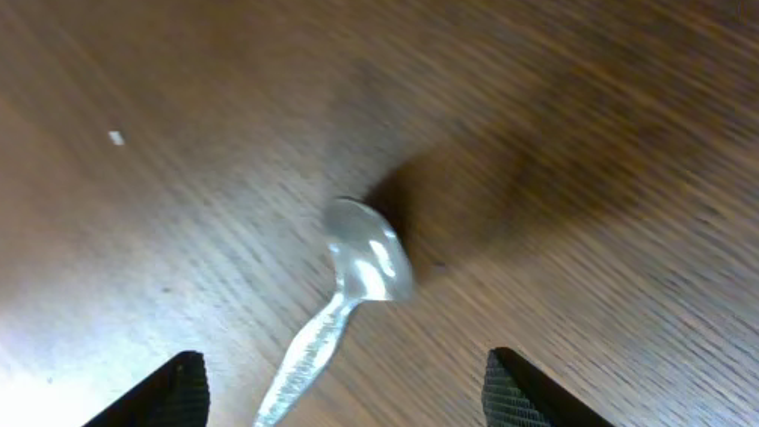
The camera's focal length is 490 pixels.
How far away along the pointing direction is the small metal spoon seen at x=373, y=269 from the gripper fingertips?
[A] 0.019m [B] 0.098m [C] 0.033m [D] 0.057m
[C]
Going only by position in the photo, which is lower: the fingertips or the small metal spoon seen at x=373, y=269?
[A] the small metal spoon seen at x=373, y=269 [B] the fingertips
[B]
